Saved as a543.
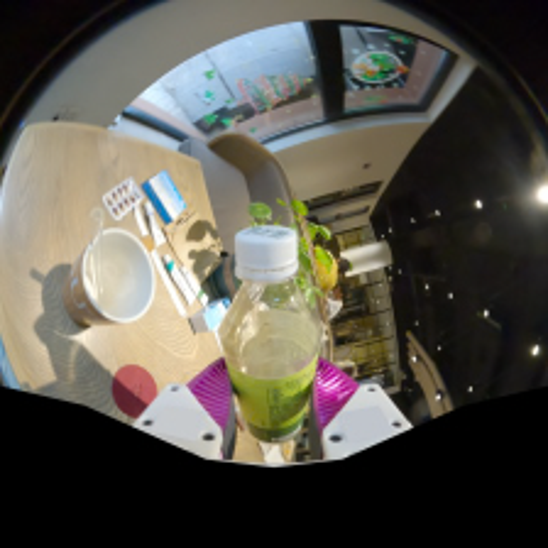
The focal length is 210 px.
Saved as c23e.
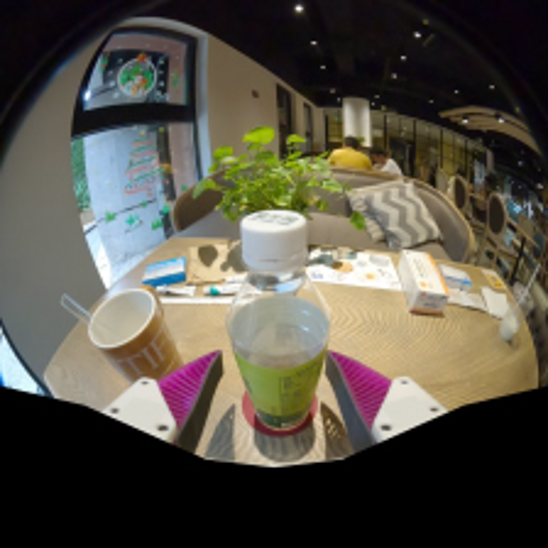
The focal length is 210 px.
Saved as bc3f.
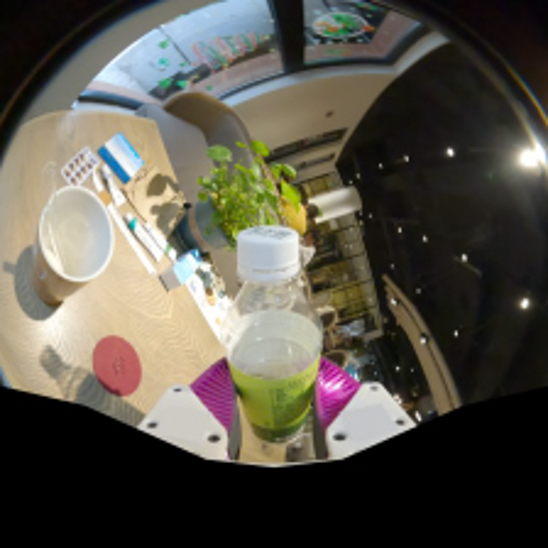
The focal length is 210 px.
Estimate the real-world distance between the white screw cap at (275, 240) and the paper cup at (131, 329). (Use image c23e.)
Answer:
about 0.8 ft
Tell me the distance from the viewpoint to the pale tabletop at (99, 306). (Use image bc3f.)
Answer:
about 0.7 ft
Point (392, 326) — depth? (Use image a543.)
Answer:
about 18.3 ft
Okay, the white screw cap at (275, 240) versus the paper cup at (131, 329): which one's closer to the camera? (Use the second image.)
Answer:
the white screw cap
